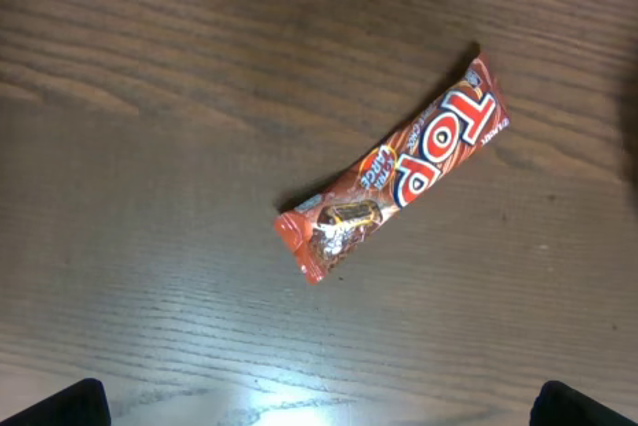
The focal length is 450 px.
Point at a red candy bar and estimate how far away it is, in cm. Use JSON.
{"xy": [334, 220], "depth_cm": 28.2}
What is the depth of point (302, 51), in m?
0.289
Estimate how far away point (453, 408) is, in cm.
33.6
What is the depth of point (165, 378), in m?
0.311
